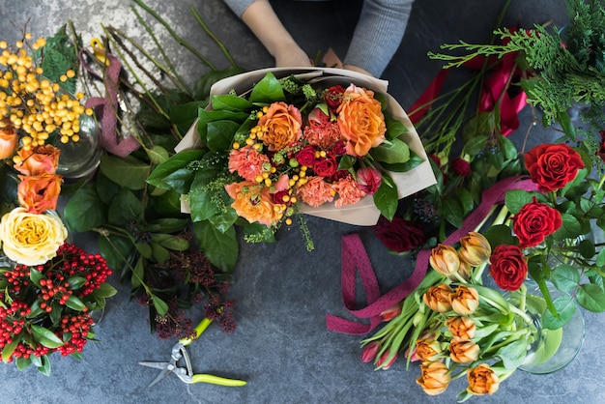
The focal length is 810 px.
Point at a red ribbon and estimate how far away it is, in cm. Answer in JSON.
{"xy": [407, 286], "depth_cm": 142.9}
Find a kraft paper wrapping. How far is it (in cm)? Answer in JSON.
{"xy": [330, 79], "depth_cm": 117.8}
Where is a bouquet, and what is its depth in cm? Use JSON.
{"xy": [295, 154], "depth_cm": 110.1}
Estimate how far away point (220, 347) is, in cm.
144.8
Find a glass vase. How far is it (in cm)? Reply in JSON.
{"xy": [551, 340], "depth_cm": 129.0}
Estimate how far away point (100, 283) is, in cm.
122.6
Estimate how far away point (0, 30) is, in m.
1.453
